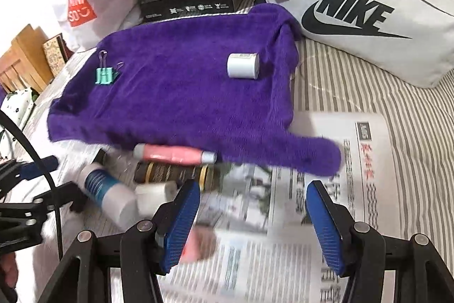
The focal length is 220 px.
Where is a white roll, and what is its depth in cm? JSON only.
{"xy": [242, 66], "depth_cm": 23.2}
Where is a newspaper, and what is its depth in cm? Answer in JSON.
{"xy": [263, 286], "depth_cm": 13.0}
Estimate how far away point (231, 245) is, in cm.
15.3
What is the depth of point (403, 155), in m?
0.183
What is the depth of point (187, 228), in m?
0.090
